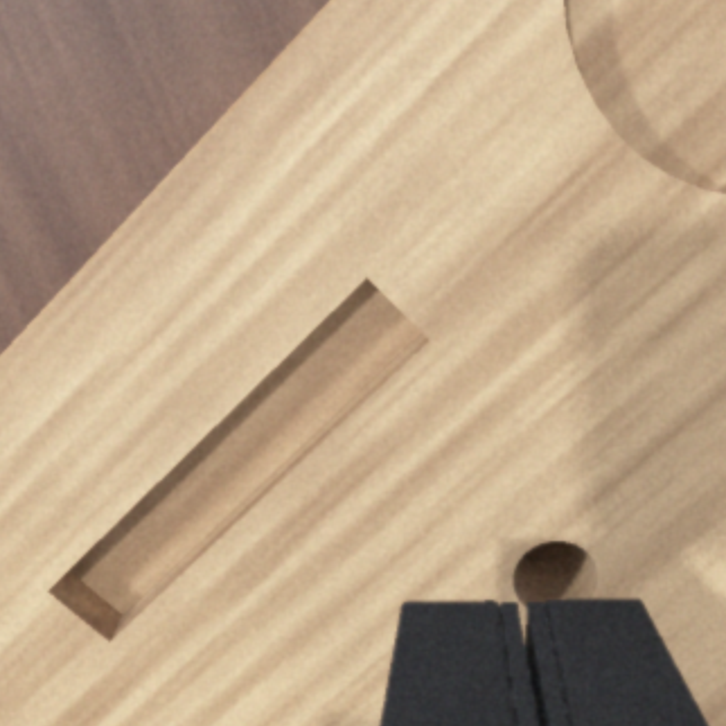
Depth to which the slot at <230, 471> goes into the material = 8 mm
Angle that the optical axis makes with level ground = 74°
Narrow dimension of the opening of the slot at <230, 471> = 11 mm
